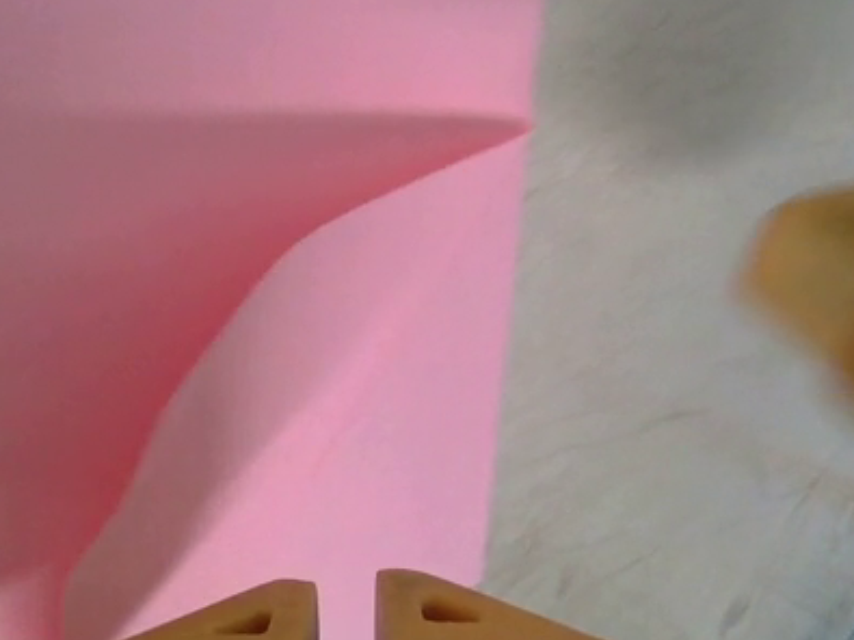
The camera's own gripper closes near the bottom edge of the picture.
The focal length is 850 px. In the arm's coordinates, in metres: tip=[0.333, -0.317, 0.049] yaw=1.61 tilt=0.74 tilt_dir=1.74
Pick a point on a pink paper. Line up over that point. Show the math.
Pink paper: at (204, 37)
Spot straight below the gripper: (187, 490)
Offset right in the image ≈ 0.005 m
Offset up in the image ≈ 0.060 m
Image right, in the arm's axes = (cos(yaw), sin(yaw)) = (cos(1.61), sin(1.61)) = (-0.039, 0.999)
Image up, in the arm's axes = (-sin(yaw), cos(yaw)) = (-0.999, -0.039)
Move = offset right × image right + offset up × image up = 0.005 × (-0.039, 0.999) + 0.060 × (-0.999, -0.039) = (-0.060, 0.003) m
New position = tip + move = (0.333, -0.317) + (-0.060, 0.003) = (0.273, -0.314) m
Distance to move = √((-0.060)² + 0.003²) = 0.060 m
Lined up to begin with (within 0.02 m)? 0.060 ≥ 0.02, so no
